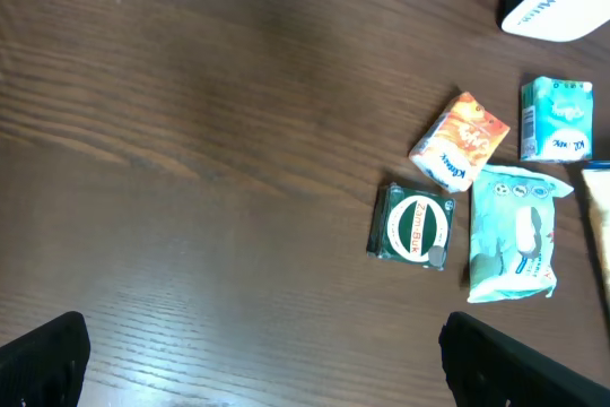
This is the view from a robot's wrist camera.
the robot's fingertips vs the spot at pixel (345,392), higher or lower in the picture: higher
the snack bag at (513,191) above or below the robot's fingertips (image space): above
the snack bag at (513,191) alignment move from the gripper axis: right 22.0 cm / down 5.8 cm
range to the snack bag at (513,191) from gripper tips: 31.6 cm
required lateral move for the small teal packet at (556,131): right
